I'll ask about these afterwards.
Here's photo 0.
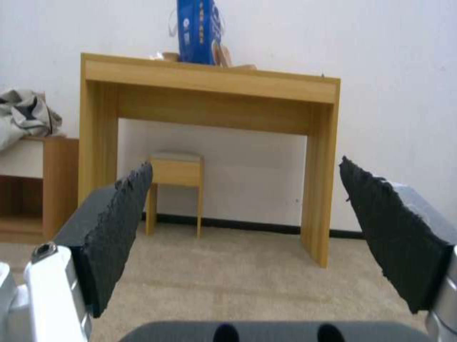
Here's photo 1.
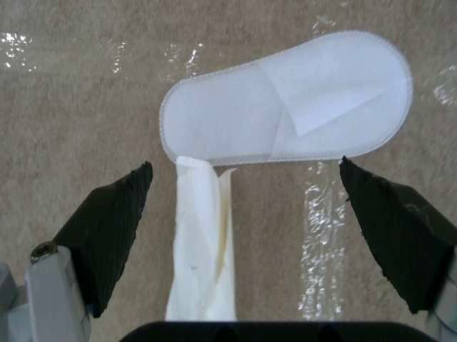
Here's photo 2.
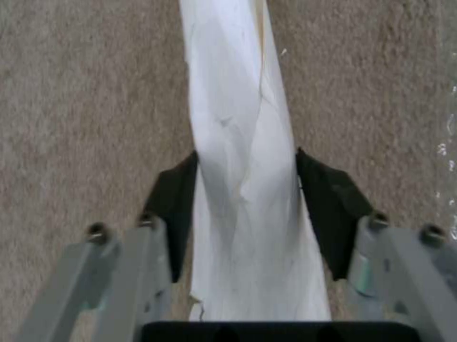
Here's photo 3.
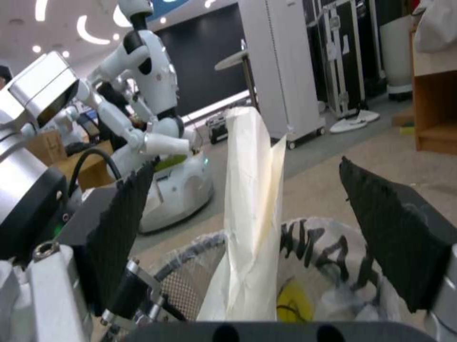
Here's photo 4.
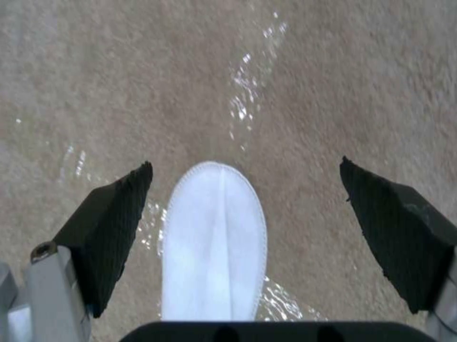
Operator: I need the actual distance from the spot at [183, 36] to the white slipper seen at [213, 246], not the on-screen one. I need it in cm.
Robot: 17cm.
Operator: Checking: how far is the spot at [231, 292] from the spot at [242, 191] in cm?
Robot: 8cm.
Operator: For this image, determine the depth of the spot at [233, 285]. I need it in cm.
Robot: 24cm.
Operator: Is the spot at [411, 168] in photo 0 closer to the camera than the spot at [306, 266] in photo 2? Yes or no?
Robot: No.
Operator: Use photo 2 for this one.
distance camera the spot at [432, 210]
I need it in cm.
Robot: 13cm.
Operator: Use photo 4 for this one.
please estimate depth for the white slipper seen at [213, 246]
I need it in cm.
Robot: 24cm.
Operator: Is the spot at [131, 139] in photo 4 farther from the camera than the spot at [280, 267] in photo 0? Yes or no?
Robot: No.
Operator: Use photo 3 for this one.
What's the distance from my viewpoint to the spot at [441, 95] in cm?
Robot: 111cm.
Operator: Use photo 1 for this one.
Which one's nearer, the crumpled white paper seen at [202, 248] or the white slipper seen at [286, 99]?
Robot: The crumpled white paper.
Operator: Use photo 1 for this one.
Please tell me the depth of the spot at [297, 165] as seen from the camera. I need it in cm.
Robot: 26cm.
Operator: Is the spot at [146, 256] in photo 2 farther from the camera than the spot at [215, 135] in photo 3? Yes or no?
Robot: No.
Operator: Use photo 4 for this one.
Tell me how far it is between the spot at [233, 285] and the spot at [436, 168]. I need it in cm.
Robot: 20cm.
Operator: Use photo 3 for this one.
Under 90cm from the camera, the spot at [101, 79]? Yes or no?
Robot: No.
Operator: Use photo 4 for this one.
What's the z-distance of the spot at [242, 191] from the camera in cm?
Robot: 23cm.
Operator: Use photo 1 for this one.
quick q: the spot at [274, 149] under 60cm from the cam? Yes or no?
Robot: Yes.
